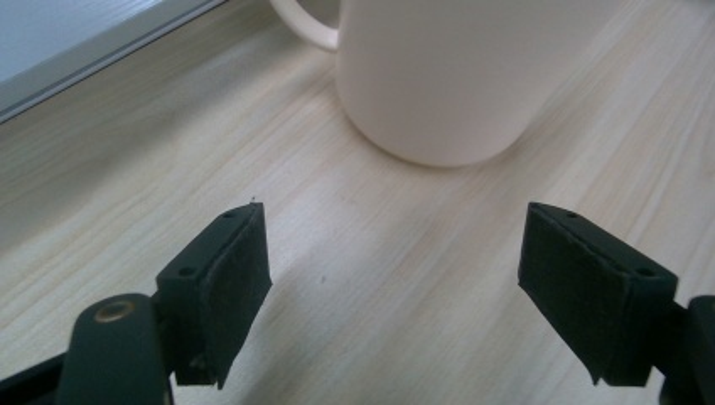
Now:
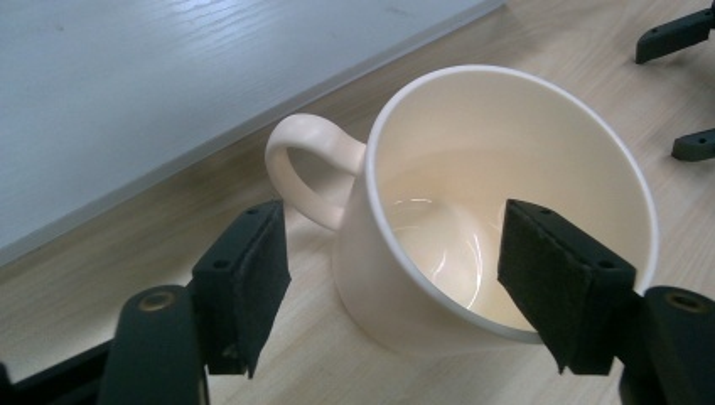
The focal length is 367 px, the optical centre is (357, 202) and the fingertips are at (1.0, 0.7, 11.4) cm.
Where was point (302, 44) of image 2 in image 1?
out of view
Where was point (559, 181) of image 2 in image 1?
out of view
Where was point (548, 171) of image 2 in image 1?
out of view
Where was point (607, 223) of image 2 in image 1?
out of view
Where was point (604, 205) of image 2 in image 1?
out of view
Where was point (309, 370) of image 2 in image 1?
[329, 201]
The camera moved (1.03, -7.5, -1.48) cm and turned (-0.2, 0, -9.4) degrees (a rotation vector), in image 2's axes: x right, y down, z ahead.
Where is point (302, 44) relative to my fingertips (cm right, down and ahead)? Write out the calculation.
In image 1: out of view, so can't triangulate
Depth ≈ 21.8 cm
Right of the camera = (x − centre x) × depth ÷ focal length = (302 − 357) × 21.8 ÷ 367 = -3.3 cm
Down from the camera = (y − centre y) × depth ÷ focal length = (44 − 202) × 21.8 ÷ 367 = -9.4 cm
Offset = (right, down, depth) − fingertips = (-3.3, -9.4, 21.8) − (1.0, 0.7, 11.4) = (-4.3, -10.1, 10.4) cm
Would the fingertips close on that exact spot? no
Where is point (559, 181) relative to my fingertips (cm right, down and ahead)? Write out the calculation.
In image 1: out of view, so can't triangulate
Depth ≈ 13.9 cm
Right of the camera = (x − centre x) × depth ÷ focal length = (559 − 357) × 13.9 ÷ 367 = 7.7 cm
Down from the camera = (y − centre y) × depth ÷ focal length = (181 − 202) × 13.9 ÷ 367 = -0.8 cm
Offset = (right, down, depth) − fingertips = (7.7, -0.8, 13.9) − (1.0, 0.7, 11.4) = (6.7, -1.5, 2.5) cm
Would the fingertips close on that exact spot? no
